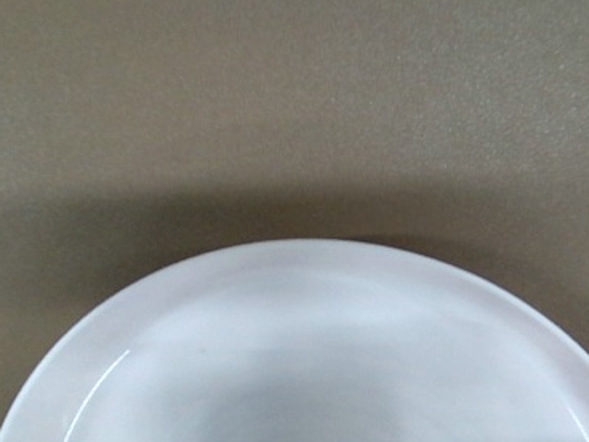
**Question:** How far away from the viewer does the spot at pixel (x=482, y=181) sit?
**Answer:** 158 millimeters

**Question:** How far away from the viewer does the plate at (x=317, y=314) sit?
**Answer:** 160 millimeters

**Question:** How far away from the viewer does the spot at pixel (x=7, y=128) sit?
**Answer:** 176 millimeters

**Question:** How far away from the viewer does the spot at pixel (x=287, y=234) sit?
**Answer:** 168 millimeters

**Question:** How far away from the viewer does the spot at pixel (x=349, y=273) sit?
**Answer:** 155 millimeters

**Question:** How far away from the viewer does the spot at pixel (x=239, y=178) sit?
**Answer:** 167 millimeters

